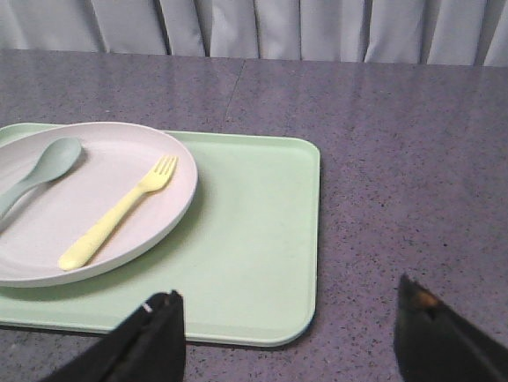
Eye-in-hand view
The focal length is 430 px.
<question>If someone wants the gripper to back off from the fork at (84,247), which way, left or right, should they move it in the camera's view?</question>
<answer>right</answer>
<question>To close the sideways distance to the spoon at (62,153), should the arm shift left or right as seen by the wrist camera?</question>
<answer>left</answer>
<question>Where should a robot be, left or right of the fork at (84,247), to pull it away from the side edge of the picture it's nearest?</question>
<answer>right</answer>
